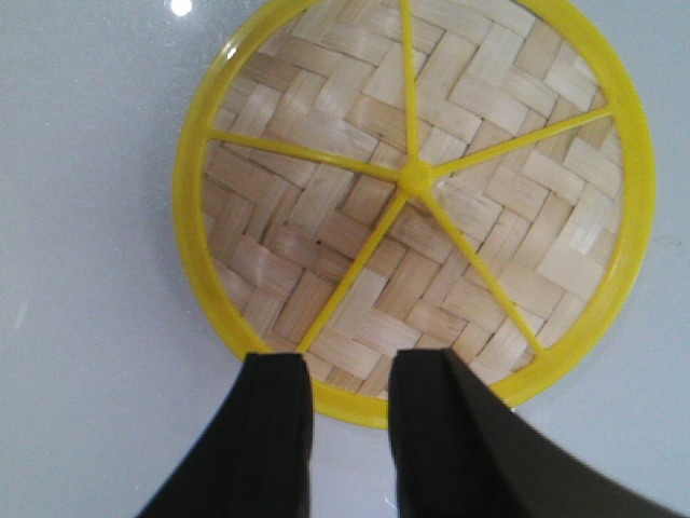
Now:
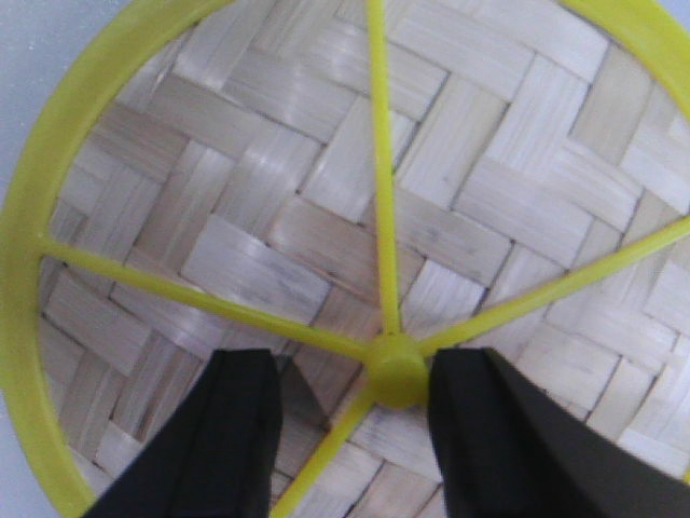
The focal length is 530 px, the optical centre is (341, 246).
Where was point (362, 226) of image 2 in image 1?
[397, 108]
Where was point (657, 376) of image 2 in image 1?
[573, 206]
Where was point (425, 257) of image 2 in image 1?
[432, 126]
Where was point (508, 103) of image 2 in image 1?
[478, 45]
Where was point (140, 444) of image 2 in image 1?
[263, 245]
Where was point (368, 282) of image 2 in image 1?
[400, 138]
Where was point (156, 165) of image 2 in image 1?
[280, 83]
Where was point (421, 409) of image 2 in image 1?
[429, 212]
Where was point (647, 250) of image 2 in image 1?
[563, 130]
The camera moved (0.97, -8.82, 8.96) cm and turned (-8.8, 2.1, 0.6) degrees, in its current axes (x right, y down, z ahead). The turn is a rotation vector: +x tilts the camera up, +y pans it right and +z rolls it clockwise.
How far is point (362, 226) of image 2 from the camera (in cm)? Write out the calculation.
In image 1: (397, 108)
Lens distortion: small
With the camera's turn undone = (397, 108) rotated by (8.8, -2.1, -0.6) degrees = (378, 17)
Shift in y = 17 − 226 = -209 px
Pixels from centre = 17 − 246 = -229 px
Depth = (focal length × move down − pixels from centre × move ahead) / shift = (530 × (-8.82) − (-229) × 8.96) / (-209) = (-4674.6 − (-2051.84)) / (-209) = -2622.76 / (-209) = 12.5 cm
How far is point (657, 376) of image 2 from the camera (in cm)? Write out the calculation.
In image 1: (573, 206)
Lens distortion: small
With the camera's turn undone = (573, 206) rotated by (8.8, -2.1, -0.6) degrees = (555, 121)
Shift in y = 121 − 376 = -255 px
Pixels from centre = 121 − 246 = -125 px
Depth = (focal length × move down − pixels from centre × move ahead) / shift = (530 × (-8.82) − (-125) × 8.96) / (-255) = (-4674.6 − (-1120)) / (-255) = -3554.6 / (-255) = 13.9 cm
